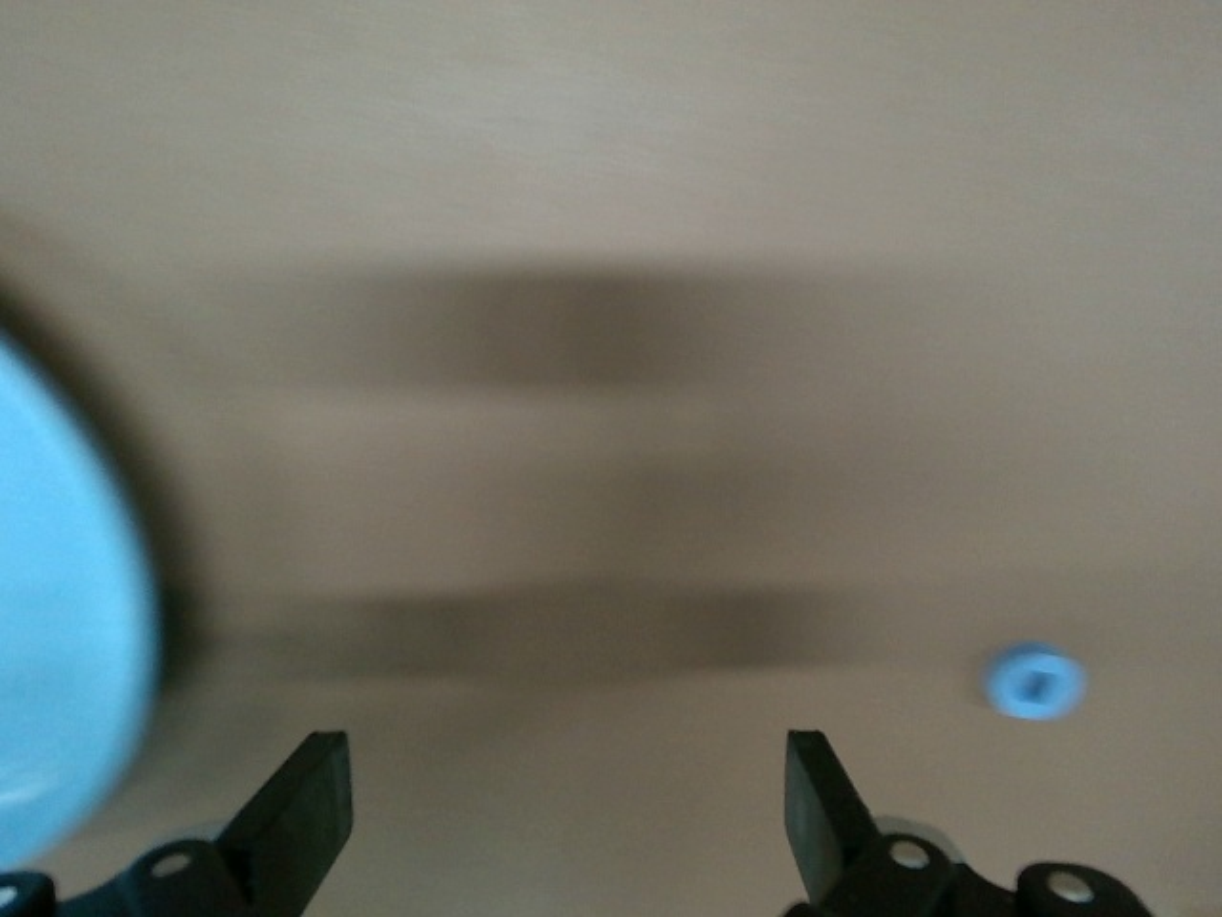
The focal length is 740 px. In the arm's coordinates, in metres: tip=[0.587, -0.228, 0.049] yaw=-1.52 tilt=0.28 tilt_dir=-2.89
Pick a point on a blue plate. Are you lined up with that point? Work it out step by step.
Blue plate: at (79, 597)
Where the gripper would land: (569, 608)
Offset right in the image ~ -0.129 m
Offset up in the image ~ 0.019 m
Image right, in the arm's axes = (cos(yaw), sin(yaw)) = (cos(-1.52), sin(-1.52)) = (0.051, -0.999)
Image up, in the arm's axes = (-sin(yaw), cos(yaw)) = (0.999, 0.051)
Move = offset right * image right + offset up * image up = -0.129 * (0.051, -0.999) + 0.019 * (0.999, 0.051) = (0.012, 0.130) m
Goal = tip + move = (0.587, -0.228) + (0.012, 0.130) = (0.599, -0.098) m
Distance to move = sqrt(0.012**2 + 0.130**2) = 0.131 m
Lined up (within 0.02 m)? 0.131 >= 0.02, so no
